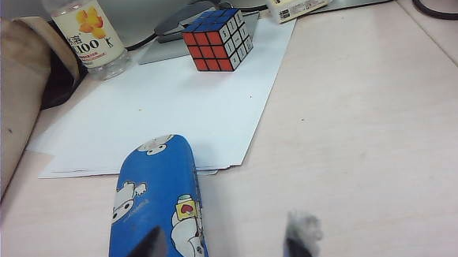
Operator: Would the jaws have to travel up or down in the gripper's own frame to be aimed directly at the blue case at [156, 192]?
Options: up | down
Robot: down
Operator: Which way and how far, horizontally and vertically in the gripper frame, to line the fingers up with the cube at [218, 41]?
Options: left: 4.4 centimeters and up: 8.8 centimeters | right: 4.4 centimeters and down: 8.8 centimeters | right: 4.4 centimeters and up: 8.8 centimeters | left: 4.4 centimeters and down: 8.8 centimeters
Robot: left: 4.4 centimeters and down: 8.8 centimeters
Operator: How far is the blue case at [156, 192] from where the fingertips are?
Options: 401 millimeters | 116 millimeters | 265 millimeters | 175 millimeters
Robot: 175 millimeters
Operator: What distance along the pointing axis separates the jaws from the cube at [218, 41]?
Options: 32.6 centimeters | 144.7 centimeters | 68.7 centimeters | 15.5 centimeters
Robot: 32.6 centimeters
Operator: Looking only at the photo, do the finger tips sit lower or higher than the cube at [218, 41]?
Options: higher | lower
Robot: lower
